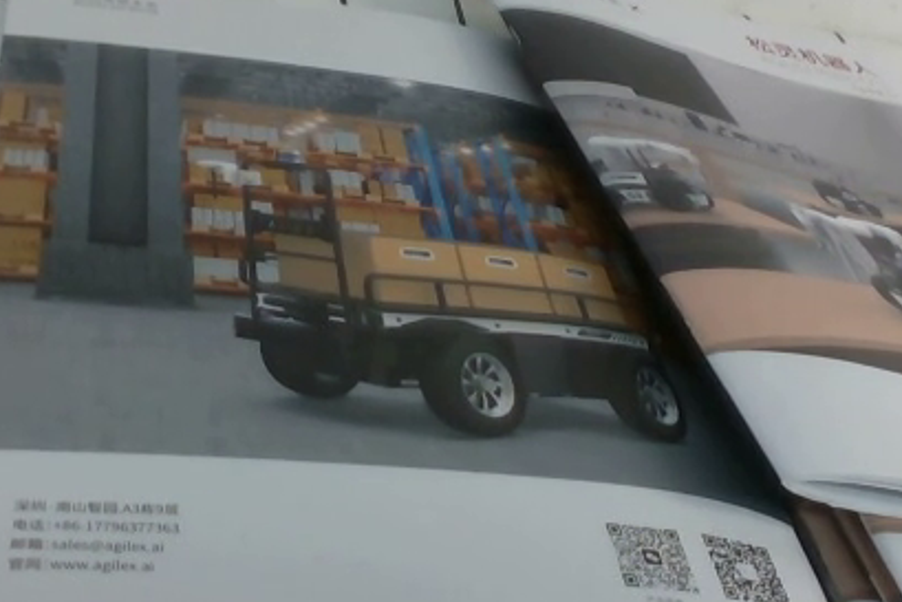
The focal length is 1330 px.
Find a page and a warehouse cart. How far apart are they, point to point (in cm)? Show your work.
Page: pixel (316, 404), depth ≈ 32.1 cm
Warehouse cart: pixel (340, 323), depth ≈ 34.6 cm
Offset in the image plane ≈ 2.2 cm
Depth offset = 34.6 - 32.1 = 2.5 cm
Distance = sqrt(offset in the image plane^2 + depth offset^2) = sqrt(2.2^2 + 2.5^2) = 3.3 cm
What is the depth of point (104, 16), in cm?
44.7
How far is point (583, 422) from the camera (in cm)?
33.8
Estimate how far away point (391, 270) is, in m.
0.368
